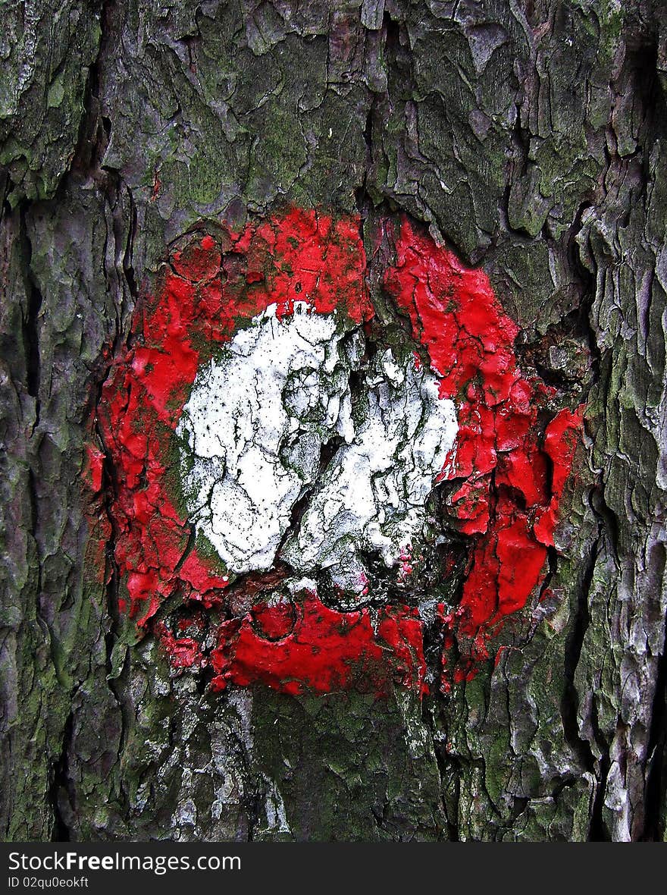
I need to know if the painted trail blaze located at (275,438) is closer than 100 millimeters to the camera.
no
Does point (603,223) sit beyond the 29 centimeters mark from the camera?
no
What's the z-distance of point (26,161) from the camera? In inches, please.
around 8.3 inches
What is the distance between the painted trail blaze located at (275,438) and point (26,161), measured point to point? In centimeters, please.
around 7.7 centimeters
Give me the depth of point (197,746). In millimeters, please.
around 228 millimeters
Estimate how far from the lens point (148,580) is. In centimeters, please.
around 22.3 centimeters
